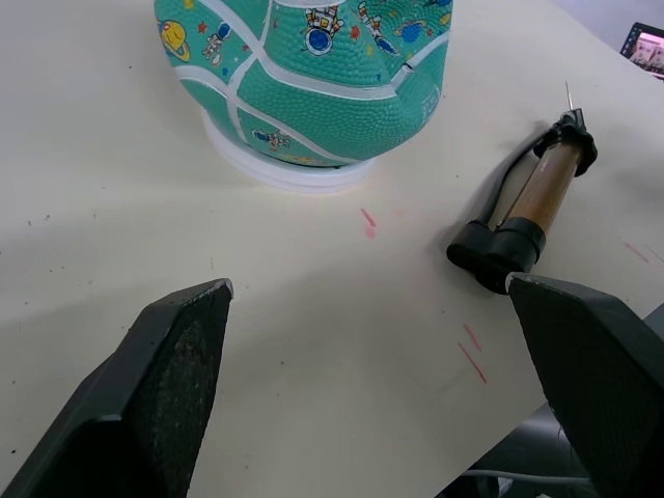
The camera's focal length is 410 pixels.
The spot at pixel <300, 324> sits 18 cm from the camera.
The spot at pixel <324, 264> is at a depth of 21 cm.
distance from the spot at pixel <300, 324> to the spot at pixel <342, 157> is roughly 8 cm
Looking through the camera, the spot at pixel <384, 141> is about 19 cm away.
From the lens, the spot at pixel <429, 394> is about 18 cm away.
